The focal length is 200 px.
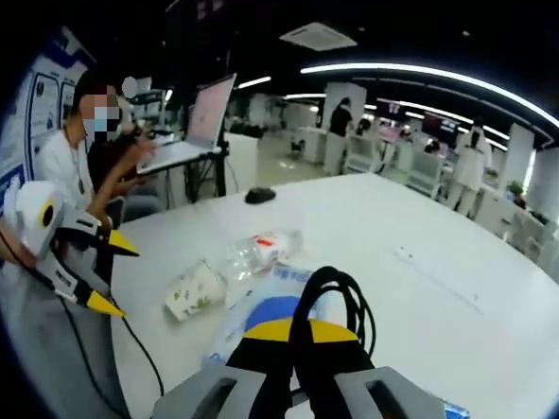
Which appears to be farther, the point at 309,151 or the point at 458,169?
the point at 309,151

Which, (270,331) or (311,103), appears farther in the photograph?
(311,103)

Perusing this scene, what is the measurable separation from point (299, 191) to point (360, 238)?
31.2 cm

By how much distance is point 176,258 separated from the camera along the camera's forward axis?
1.170 feet

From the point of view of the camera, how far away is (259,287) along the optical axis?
0.298 meters

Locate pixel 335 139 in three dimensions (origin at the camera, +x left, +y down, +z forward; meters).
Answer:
(-0.925, -1.206, 3.171)

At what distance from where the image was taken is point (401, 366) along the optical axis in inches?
6.62

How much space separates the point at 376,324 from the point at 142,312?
36.9 cm

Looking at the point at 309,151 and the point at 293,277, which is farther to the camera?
the point at 309,151

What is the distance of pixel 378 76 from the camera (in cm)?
359.4

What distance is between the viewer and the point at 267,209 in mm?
560

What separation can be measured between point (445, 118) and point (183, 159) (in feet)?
10.945

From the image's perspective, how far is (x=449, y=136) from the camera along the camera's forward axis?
1.994 meters

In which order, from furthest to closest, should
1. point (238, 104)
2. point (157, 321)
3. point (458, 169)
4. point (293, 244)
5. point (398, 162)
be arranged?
point (238, 104) → point (398, 162) → point (458, 169) → point (293, 244) → point (157, 321)

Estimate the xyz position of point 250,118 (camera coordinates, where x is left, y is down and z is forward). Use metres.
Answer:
(0.792, -2.364, 4.801)

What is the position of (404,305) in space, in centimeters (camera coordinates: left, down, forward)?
(-21.3, 16.3, 26.7)

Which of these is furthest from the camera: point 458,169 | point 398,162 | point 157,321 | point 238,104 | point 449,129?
point 238,104

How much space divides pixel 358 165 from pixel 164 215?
2679mm

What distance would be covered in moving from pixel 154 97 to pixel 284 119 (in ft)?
10.682

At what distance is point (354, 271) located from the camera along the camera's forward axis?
1.140 ft

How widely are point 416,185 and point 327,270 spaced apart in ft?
8.776

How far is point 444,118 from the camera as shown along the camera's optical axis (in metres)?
2.015

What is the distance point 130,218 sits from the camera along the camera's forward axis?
1.027 metres
